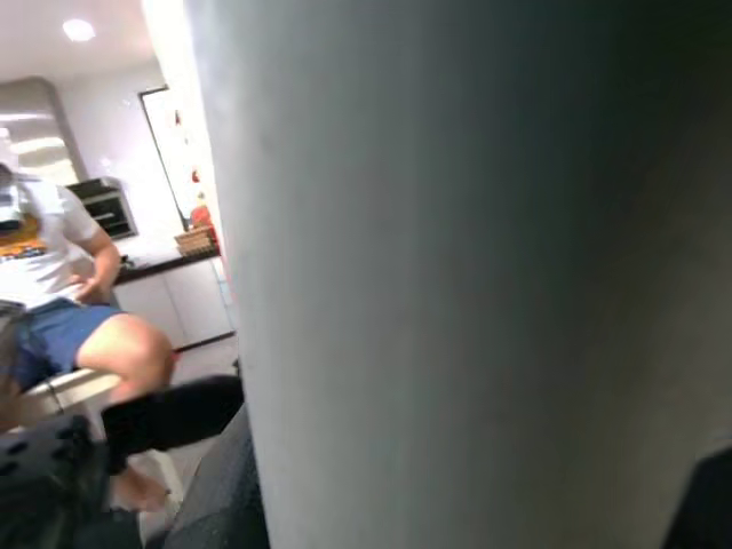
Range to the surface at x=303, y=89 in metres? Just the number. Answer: 0.046
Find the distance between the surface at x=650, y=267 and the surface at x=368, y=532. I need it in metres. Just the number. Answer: 0.048
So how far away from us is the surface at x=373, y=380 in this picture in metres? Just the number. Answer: 0.054
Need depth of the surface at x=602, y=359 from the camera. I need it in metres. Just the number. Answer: 0.050
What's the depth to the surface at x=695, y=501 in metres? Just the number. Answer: 0.060
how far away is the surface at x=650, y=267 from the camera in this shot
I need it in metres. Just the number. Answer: 0.046
